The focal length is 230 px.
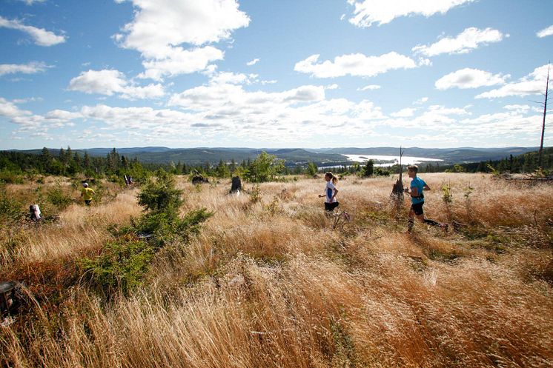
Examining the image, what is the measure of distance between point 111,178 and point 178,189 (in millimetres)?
25385

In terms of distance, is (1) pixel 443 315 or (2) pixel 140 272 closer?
(1) pixel 443 315

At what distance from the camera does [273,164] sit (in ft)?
105

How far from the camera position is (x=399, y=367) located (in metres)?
2.12

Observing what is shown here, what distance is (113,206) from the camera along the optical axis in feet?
35.9

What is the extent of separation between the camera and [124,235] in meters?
4.93

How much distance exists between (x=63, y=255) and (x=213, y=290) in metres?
3.46

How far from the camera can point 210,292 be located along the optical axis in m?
3.29

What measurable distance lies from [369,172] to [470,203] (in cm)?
2979

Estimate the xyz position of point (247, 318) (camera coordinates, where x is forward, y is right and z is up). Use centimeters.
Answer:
(285, -36, -167)

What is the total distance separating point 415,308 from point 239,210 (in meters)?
7.55

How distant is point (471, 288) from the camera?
3.00 meters

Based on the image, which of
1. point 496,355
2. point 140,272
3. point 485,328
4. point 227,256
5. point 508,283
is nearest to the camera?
point 496,355

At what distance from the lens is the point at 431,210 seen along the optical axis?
8852 millimetres

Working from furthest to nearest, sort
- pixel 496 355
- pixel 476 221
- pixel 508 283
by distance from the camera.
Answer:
pixel 476 221 → pixel 508 283 → pixel 496 355

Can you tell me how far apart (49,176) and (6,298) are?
40.4 metres

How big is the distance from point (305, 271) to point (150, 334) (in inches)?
85.5

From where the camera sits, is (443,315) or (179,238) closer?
(443,315)

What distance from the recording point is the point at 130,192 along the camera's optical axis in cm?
1780

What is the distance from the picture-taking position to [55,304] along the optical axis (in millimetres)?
3119

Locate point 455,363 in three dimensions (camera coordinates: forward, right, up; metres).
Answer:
(2.12, 1.65, -1.65)

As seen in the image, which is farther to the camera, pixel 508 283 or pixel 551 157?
pixel 551 157

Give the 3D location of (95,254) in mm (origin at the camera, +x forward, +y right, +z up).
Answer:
(4277, -3363, -1307)
